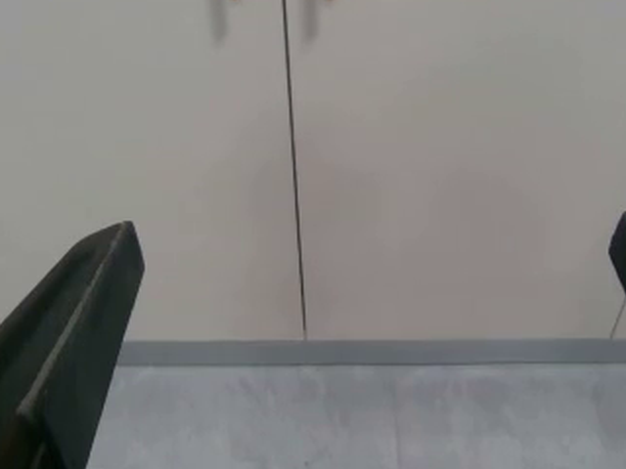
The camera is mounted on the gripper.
- How much distance separates the camera from the surface at <357, 169> in metres? Answer in a sentence.
- I'd estimate 0.692 m.
- Check: the surface at <450, 436> nearer than 0.5 m to camera? Write 1 for yes and 0 for no.
- 0
- Could you figure out which of the surface at <294, 319> and the surface at <382, 133> is farther away? Tell me briefly.
- Probably the surface at <294, 319>.
- Work out how far the surface at <454, 354> is from the camera's viewpoint. Measure in metres. Answer in a sentence.
- The camera is 0.951 m from the surface at <454, 354>.
- Is the surface at <327, 403> nearer to the point the photo was taken from than the surface at <178, 233>? Write 1 for yes and 0 for no.
- 0
